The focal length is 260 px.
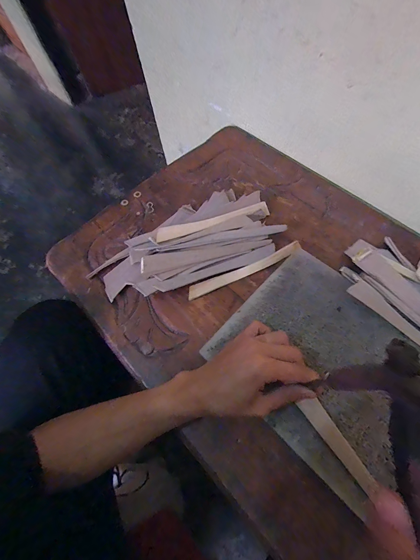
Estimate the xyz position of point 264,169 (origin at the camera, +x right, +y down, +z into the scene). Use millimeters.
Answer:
(101, -206, 489)

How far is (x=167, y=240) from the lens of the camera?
397 mm

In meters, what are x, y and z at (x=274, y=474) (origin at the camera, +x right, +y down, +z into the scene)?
(0.072, 0.215, 0.288)

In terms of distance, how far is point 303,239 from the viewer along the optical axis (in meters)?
0.41

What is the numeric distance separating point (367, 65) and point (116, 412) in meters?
0.52

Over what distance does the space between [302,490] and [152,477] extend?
366 millimetres

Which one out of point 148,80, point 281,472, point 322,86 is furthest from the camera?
point 148,80

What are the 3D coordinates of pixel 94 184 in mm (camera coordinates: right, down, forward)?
(-452, -375, 1022)

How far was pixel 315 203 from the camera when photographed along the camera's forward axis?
44.8cm

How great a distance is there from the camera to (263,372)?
24.8 centimetres

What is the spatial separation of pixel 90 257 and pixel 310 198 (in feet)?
1.26

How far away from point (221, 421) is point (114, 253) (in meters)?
0.29

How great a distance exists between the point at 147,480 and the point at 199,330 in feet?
1.25

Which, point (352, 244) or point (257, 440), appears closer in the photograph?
point (257, 440)

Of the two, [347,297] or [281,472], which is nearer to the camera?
[281,472]

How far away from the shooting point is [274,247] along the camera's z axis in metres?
0.40

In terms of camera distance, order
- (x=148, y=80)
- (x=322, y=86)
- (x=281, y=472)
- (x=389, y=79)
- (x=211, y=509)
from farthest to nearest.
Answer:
(x=148, y=80) > (x=211, y=509) > (x=322, y=86) > (x=389, y=79) > (x=281, y=472)

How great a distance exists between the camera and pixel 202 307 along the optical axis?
37.1 centimetres

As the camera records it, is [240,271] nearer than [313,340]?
No

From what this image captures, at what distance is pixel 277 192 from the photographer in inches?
18.02

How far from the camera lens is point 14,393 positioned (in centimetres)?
78.8

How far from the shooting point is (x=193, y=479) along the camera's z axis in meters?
0.61

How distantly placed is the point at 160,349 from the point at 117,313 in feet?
0.27
